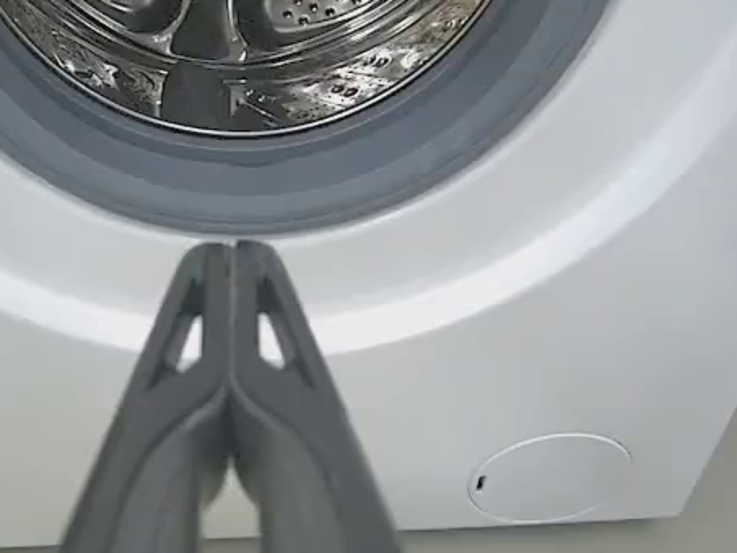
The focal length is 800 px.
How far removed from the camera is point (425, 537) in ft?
2.17

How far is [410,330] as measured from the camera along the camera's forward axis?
1.596ft

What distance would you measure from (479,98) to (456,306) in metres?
0.13

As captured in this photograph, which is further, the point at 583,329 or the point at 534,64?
the point at 583,329

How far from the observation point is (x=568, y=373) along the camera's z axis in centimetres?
52.7

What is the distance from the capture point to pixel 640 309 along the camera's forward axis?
0.50 m

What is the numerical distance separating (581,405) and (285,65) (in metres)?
0.29

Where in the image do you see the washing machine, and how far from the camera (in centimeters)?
[677,192], 43.8 centimeters

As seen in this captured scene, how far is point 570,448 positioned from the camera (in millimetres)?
585

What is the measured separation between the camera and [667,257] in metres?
0.47

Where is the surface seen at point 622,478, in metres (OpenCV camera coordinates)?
(0.179, 0.146, 0.619)

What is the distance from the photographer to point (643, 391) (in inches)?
21.65

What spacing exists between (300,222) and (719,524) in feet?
1.52

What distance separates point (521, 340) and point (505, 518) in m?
0.20

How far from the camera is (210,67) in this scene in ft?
1.57

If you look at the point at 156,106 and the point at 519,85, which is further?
the point at 156,106

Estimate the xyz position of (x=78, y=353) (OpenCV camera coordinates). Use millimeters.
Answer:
(-175, 48, 465)
